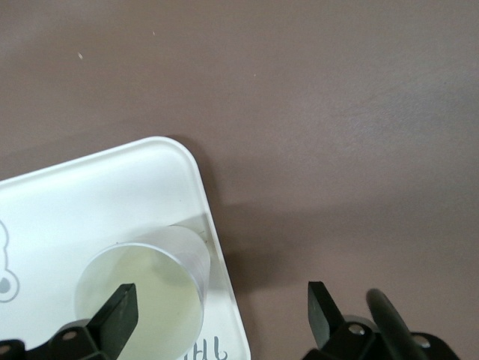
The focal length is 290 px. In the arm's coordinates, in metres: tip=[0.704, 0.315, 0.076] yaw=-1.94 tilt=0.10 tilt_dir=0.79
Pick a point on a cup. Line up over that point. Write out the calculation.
Cup: at (172, 330)
Where the gripper would land: (236, 245)
Gap right in the picture ≈ -0.037 m
Gap up in the picture ≈ -0.039 m
Picture right, in the arm's axes = (cos(yaw), sin(yaw)) = (cos(-1.94), sin(-1.94)) = (-0.361, -0.933)
Picture up, in the arm's axes = (-sin(yaw), cos(yaw)) = (0.933, -0.361)
Move = gap right * picture right + gap up * picture up = -0.037 * (-0.361, -0.933) + (-0.039) * (0.933, -0.361) = (-0.023, 0.049) m
New position = tip + move = (0.704, 0.315) + (-0.023, 0.049) = (0.681, 0.364) m
Length of the move = sqrt((-0.023)^2 + 0.049^2) = 0.054 m
Lined up already (within 0.02 m)? 0.054 >= 0.02, so no
